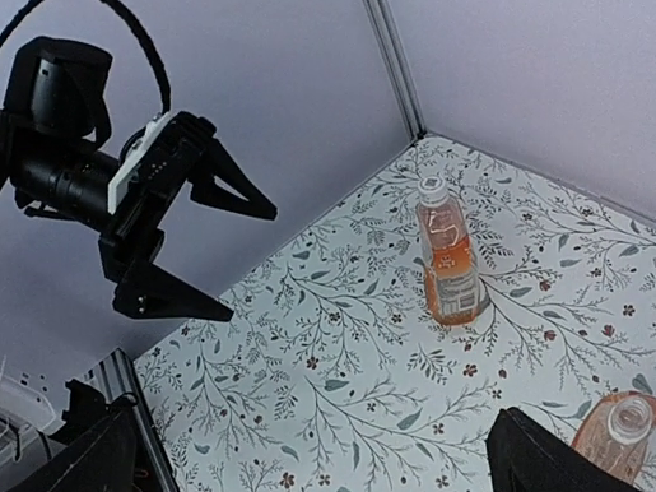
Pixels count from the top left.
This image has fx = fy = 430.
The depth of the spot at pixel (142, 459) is 52 centimetres.
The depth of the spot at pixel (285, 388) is 55 centimetres.
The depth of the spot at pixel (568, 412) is 40 centimetres.
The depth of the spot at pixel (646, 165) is 47 centimetres.
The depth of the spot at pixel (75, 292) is 63 centimetres.
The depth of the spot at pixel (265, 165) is 73 centimetres.
